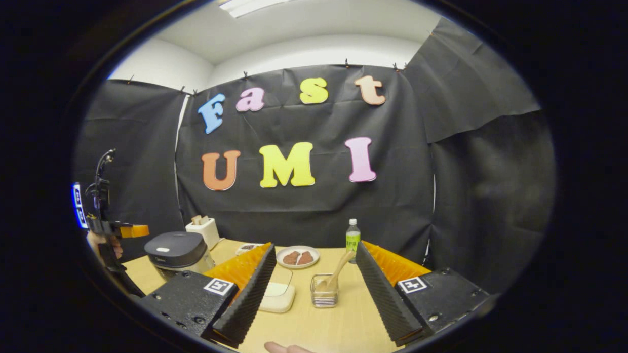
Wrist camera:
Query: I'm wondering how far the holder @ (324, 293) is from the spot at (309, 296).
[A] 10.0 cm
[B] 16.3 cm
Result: A
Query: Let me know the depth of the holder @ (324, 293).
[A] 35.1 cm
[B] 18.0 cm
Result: A
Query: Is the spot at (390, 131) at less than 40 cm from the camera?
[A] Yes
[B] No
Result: B
